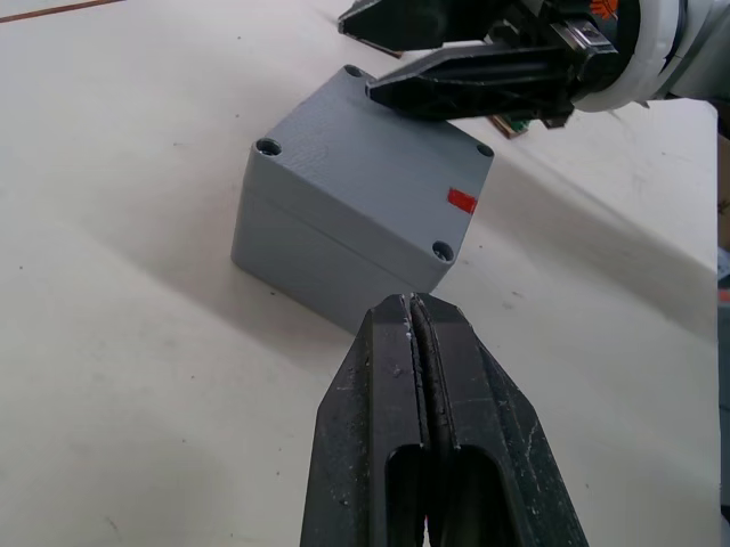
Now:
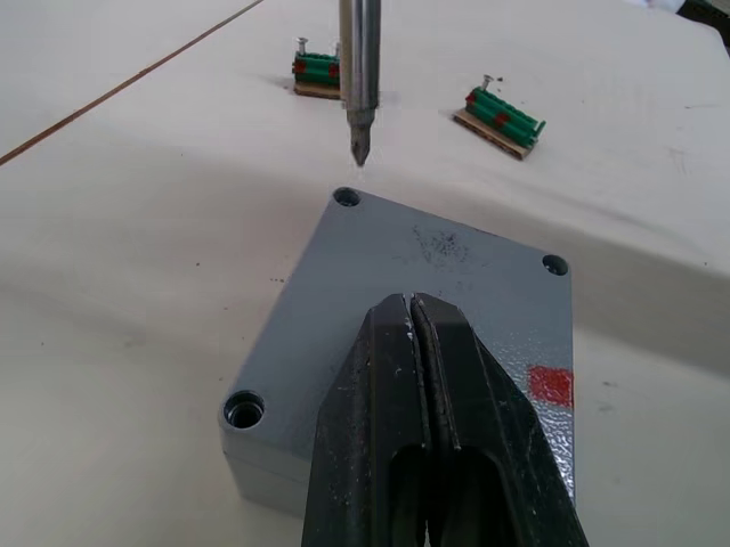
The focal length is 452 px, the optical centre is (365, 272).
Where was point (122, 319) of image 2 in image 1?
[179, 129]
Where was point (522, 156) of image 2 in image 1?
[510, 136]
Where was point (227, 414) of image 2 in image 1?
[258, 146]
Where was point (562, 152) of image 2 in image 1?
[545, 145]
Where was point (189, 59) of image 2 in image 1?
out of view
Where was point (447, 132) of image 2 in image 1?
hidden
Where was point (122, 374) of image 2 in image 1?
[171, 160]
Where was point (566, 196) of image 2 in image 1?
[535, 174]
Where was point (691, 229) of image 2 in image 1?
[626, 229]
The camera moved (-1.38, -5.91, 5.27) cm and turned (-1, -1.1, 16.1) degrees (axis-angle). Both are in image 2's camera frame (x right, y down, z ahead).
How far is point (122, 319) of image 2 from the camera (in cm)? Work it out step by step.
Match in image 1: (179, 129)
Lens distortion: small
Corrected for the turn = (179, 129) rotated by (1, 1.1, -16.1) degrees = (155, 178)
Disparity in y = 178 - 319 = -141 px
Pixels from centre = 178 - 272 = -94 px
Depth = (focal length · move down - pixels from centre · move ahead) / disparity = (452 · (-5.91) - (-94) · 5.27) / (-141) = (-2671.32 - (-495.38)) / (-141) = -2175.94 / (-141) = 15.4 cm
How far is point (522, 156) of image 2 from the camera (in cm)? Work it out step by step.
Match in image 1: (510, 136)
Lens distortion: small
Corrected for the turn = (510, 136) rotated by (1, 1.1, -16.1) degrees = (475, 90)
Disparity in y = 90 - 156 = -66 px
Pixels from centre = 90 - 272 = -182 px
Depth = (focal length · move down - pixels from centre · move ahead) / disparity = (452 · (-5.91) - (-182) · 5.27) / (-66) = (-2671.32 - (-959.14)) / (-66) = -1712.18 / (-66) = 25.9 cm
